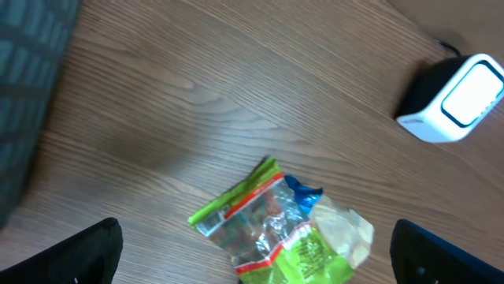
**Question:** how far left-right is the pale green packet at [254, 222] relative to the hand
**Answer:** Right by 0.002 metres.

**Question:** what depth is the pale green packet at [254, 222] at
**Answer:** 0.320 metres.

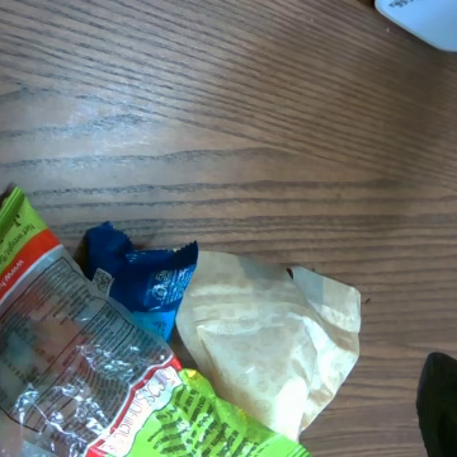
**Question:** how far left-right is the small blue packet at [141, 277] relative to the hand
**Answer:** Left by 0.023 metres.

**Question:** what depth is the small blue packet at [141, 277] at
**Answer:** 0.181 metres.

